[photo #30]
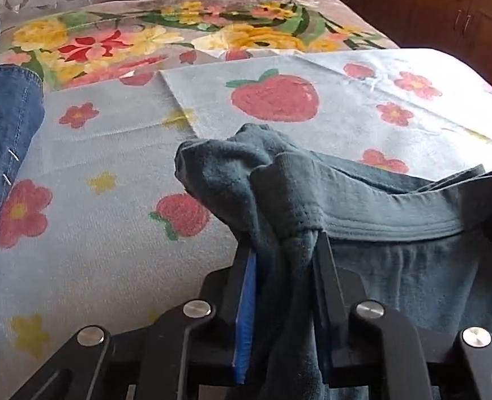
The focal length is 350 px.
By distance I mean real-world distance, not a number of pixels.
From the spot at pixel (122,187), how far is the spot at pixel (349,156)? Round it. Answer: Around 16 cm.
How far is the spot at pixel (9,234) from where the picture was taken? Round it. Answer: I'd say 19 cm.
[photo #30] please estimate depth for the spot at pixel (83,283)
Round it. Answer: I'd estimate 17 cm.
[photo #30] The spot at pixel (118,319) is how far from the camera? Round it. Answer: I'd say 16 cm.
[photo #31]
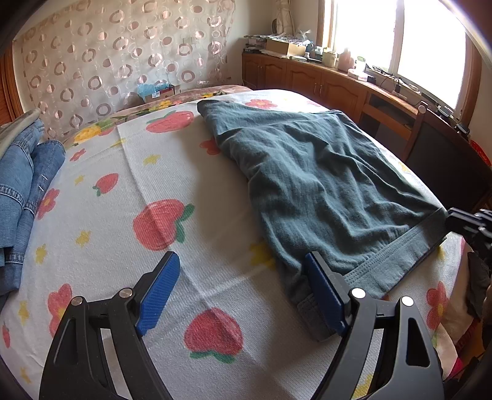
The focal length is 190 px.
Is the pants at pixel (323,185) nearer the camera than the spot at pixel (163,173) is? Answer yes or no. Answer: yes
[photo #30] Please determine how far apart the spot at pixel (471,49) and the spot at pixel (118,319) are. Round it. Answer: roughly 151 cm
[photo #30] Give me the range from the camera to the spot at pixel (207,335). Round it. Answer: Roughly 8 cm.
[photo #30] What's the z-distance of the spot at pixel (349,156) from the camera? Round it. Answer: It's roughly 24 cm from the lens.
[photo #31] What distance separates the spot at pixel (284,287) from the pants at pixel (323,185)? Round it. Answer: Around 9 cm.
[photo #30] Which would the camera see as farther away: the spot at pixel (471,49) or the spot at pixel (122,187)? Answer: Probably the spot at pixel (471,49).
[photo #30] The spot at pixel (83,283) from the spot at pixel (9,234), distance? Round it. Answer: About 7 cm, straight-line.
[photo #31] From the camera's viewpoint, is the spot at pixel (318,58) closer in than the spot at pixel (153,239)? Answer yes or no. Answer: no
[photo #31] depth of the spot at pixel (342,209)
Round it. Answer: Somewhere near 13 cm.
